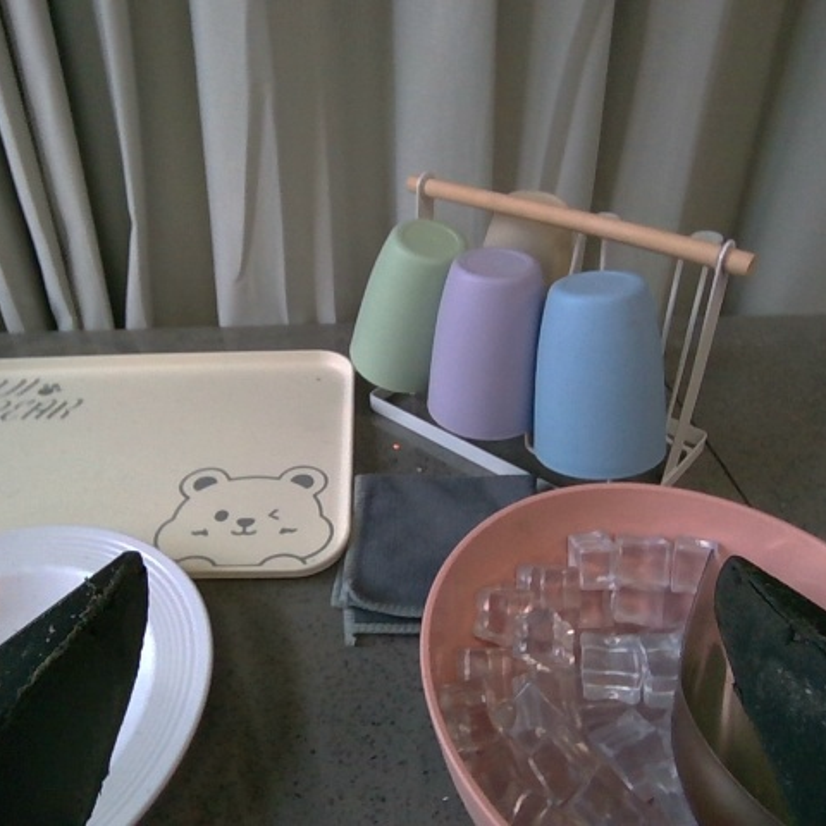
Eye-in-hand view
What distance lies between the cream bear tray at (x=212, y=456) and the tips of the gripper? Roughly is fine. Write numbers in words.
Forty-three centimetres.
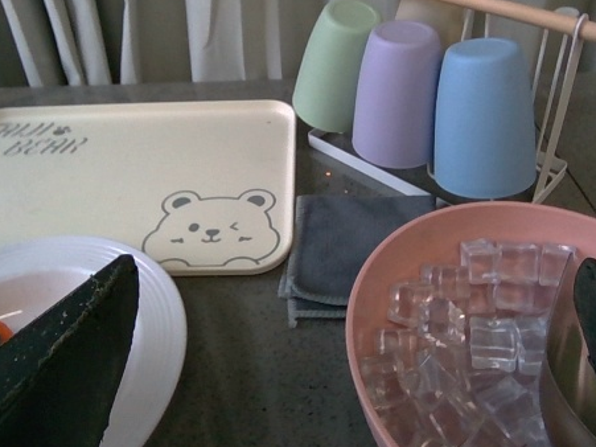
What distance lies between the white plate at (x=12, y=283) and the tips of the gripper? Roughly is fine. Write numbers in words.
Thirty-six centimetres.
